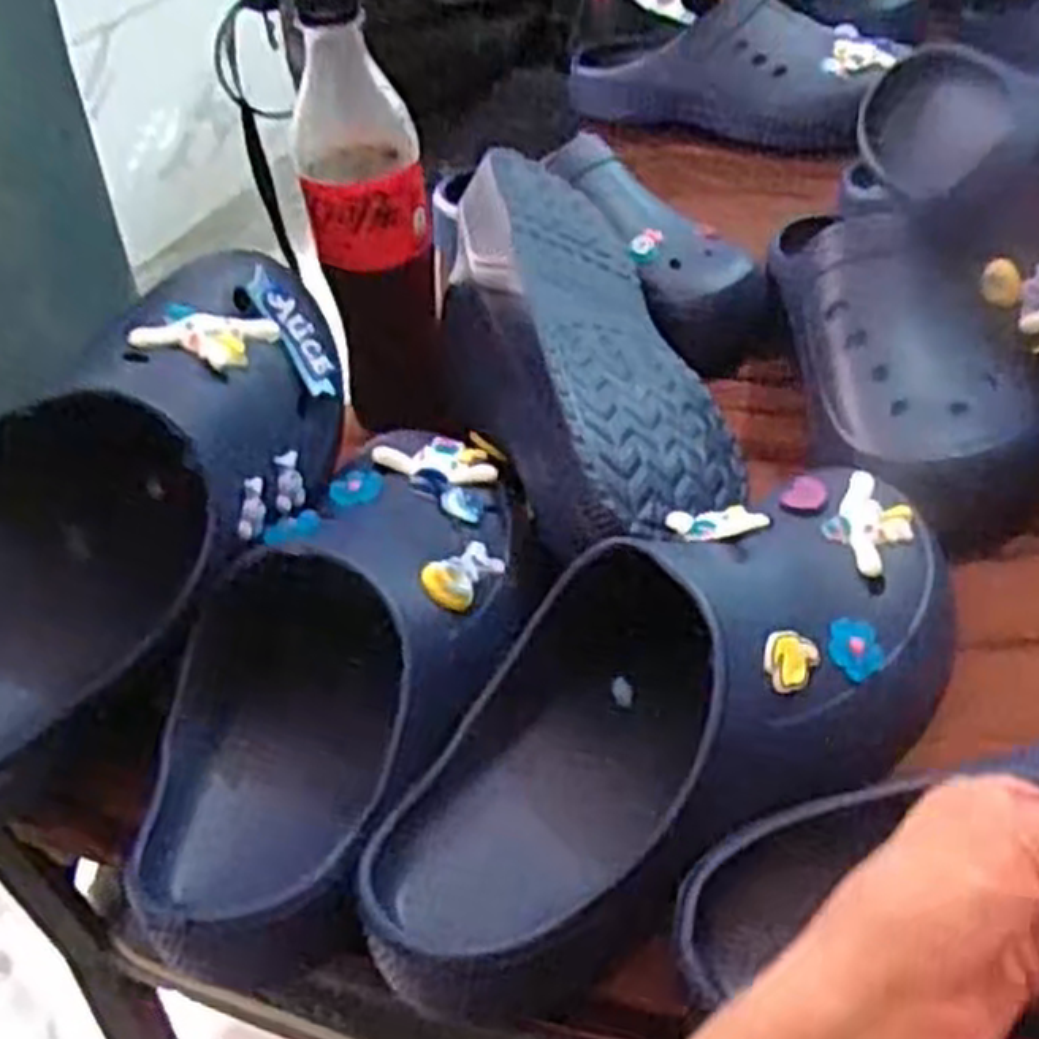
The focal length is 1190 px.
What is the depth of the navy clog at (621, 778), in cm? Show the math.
Edges: (364, 936), (926, 525)
Real size ≈ 27.5 cm
Size in pixels = √((926 − 364)² + (936 − 525)²) = 696 px
Depth = focal length × real size / size in pixels = 1190 × 27.5 / 696 = 47.0 cm
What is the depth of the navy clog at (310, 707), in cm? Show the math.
Edges: (439, 438), (160, 956)
Real size ≈ 24.8 cm
Size in pixels = √((439 − 160)² + (956 − 438)²) = 588 px
Depth = focal length × real size / size in pixels = 1190 × 24.8 / 588 = 50.2 cm
